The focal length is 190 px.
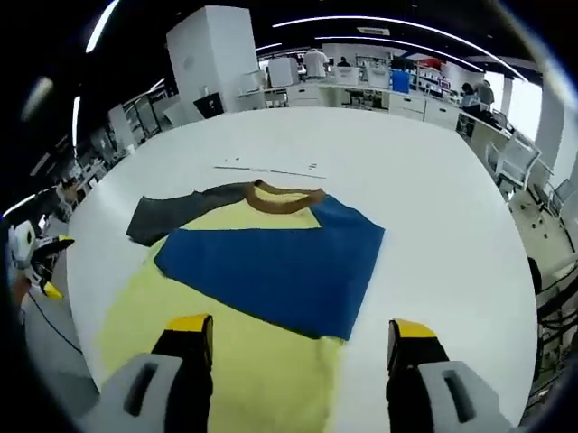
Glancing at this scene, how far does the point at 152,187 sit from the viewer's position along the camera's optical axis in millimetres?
444

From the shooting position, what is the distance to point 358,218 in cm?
25.4

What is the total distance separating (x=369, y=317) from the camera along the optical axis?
6.69 inches

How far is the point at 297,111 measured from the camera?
2.391ft

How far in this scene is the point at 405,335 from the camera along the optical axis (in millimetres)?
77

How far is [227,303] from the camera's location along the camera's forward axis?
0.640ft

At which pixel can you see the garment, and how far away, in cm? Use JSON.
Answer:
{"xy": [262, 271], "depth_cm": 21.7}

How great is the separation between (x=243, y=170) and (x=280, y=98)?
284.5 cm

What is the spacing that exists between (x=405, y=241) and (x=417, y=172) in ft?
0.67

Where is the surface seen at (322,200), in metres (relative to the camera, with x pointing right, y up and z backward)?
(0.038, 0.047, -0.285)

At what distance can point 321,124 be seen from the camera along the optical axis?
0.56 metres

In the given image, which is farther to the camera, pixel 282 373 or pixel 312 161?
pixel 312 161

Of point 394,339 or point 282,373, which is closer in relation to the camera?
point 394,339

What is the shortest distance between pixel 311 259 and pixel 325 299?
0.05 m

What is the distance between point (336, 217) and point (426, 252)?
0.14 metres

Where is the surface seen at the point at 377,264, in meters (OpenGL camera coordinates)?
(0.095, -0.039, -0.210)

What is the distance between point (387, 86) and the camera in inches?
56.47

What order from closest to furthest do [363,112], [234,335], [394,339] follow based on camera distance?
[394,339] → [234,335] → [363,112]
